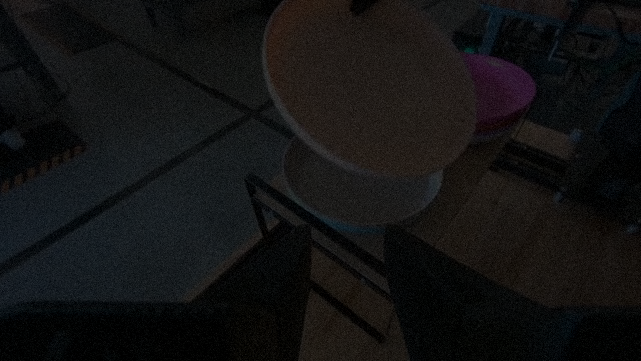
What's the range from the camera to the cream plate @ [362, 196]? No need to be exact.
Its depth is about 0.4 m.

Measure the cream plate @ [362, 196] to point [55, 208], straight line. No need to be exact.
It comes to 2.0 m.

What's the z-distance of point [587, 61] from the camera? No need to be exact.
Approximately 2.1 m.

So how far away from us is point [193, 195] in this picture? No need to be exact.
About 1.7 m from the camera.

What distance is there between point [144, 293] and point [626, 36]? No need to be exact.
My estimate is 2.1 m.

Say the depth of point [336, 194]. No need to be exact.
Maybe 0.4 m.

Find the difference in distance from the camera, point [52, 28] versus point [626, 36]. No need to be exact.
Roughly 2.0 m.

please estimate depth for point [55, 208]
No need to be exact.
About 1.7 m.

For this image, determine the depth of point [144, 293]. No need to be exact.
About 1.3 m.

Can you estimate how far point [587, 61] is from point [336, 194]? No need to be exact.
Around 2.6 m, point to point.

